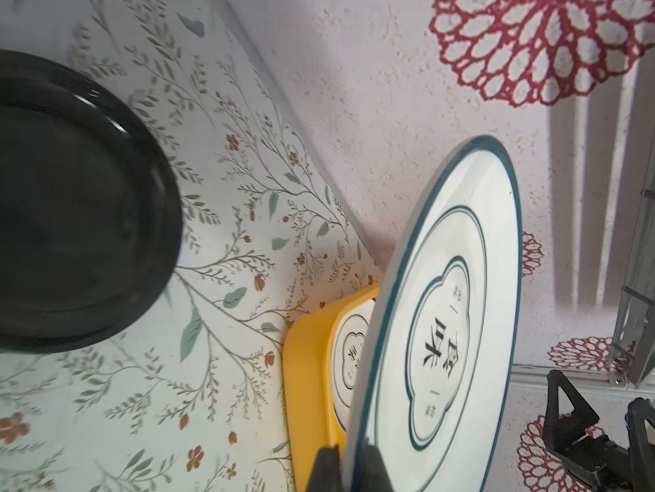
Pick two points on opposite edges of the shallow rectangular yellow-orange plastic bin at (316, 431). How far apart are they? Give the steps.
Real size ~ 18.2 cm
Opposite edges: (294, 482), (335, 301)
Size in pixels = sqrt((335 - 294)**2 + (482 - 301)**2) = 186 px
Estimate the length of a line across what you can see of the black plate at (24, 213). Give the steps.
Real size ~ 14.6 cm
Opposite edges: (24, 54), (24, 350)
Size in pixels = 350 - 54 = 296 px
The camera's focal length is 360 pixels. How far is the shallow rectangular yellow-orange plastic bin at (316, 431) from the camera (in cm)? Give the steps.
Depth = focal length * real size / size in pixels = 360 * 18.2 / 186 = 35.2 cm
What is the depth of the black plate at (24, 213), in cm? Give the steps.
Depth = focal length * real size / size in pixels = 360 * 14.6 / 296 = 17.8 cm
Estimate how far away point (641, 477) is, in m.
0.301
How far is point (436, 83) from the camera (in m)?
0.389
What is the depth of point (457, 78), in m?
0.379
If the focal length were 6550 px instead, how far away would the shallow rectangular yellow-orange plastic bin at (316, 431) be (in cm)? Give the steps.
Depth = focal length * real size / size in pixels = 6550 * 18.2 / 186 = 640.9 cm
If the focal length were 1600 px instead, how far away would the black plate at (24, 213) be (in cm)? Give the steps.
Depth = focal length * real size / size in pixels = 1600 * 14.6 / 296 = 78.9 cm
